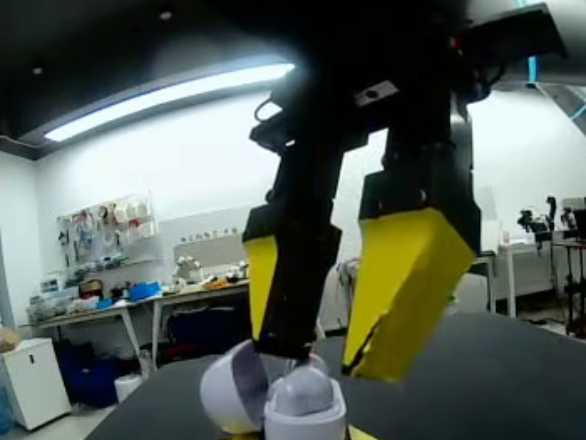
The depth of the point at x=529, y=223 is 8.3 ft.
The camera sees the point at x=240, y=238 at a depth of 10.2 ft.
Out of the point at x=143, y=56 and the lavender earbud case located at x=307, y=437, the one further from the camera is the point at x=143, y=56.
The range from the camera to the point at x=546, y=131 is 10.3 ft.
